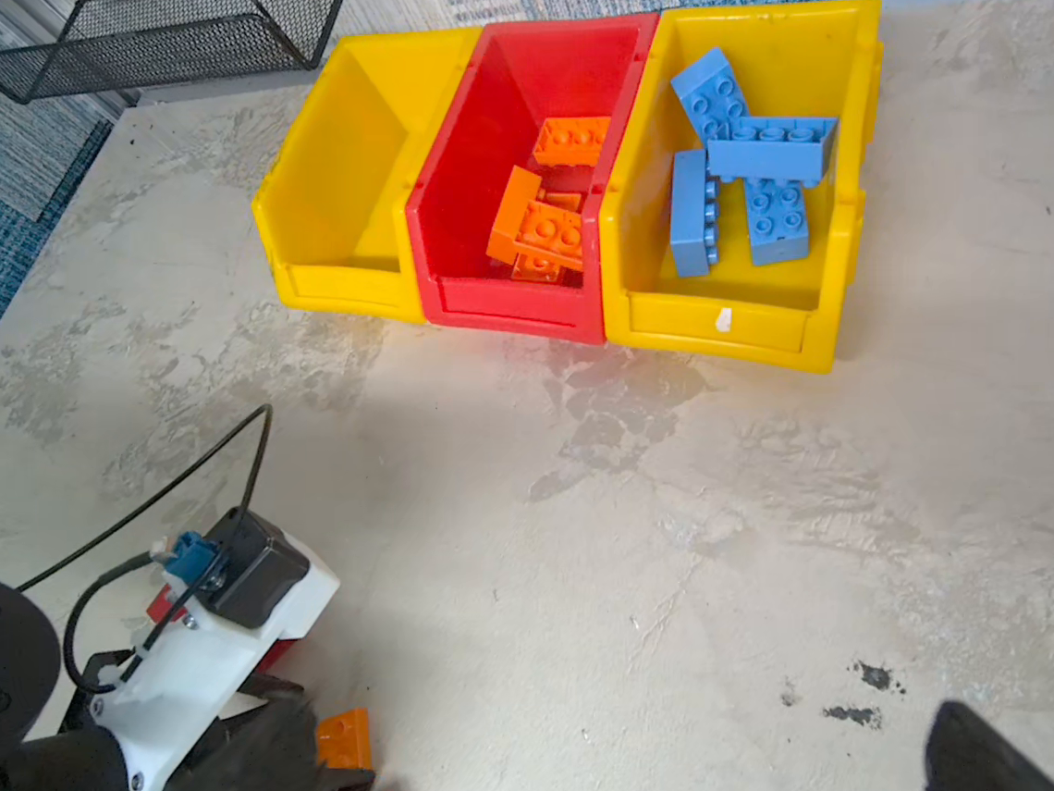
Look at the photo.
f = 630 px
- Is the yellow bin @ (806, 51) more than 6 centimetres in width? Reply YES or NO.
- YES
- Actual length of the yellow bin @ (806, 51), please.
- roughly 18.1 centimetres
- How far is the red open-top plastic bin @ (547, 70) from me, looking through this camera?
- roughly 41.0 centimetres
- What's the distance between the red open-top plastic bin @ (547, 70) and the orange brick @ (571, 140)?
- roughly 4.3 centimetres
